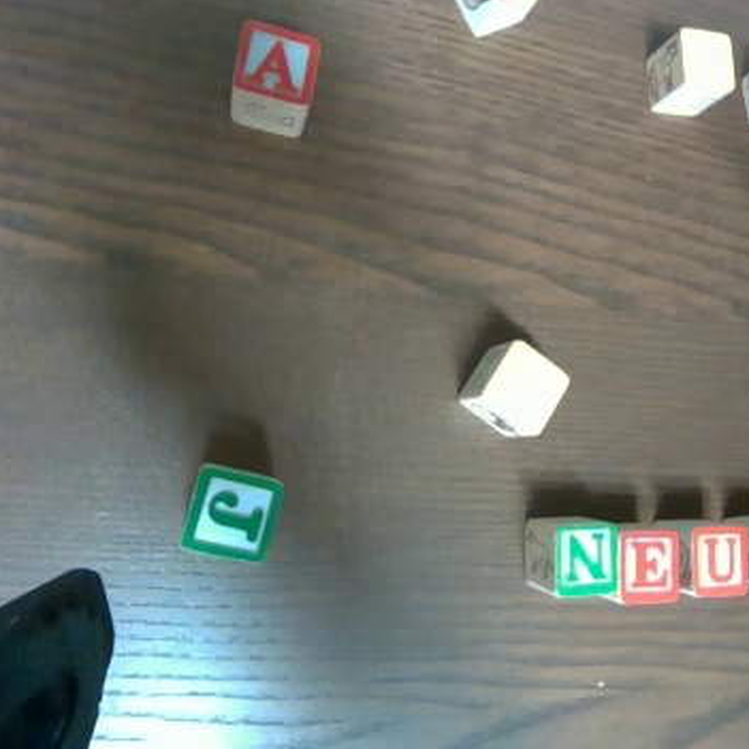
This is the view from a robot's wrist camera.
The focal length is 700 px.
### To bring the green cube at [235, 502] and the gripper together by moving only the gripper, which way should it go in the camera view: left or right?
Left

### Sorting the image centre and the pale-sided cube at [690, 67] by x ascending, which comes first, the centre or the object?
The centre

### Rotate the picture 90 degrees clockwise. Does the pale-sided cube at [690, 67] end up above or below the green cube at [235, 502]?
Below

